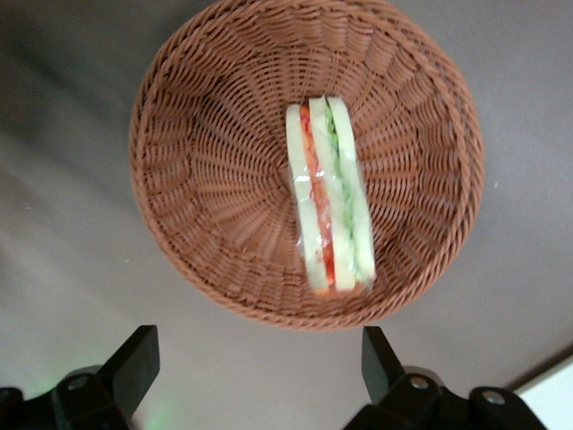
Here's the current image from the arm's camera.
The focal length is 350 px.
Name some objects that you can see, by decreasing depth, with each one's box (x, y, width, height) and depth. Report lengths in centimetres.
- brown wicker basket: [130, 0, 353, 330], 33.6 cm
- wrapped sandwich: [286, 97, 89, 200], 23.8 cm

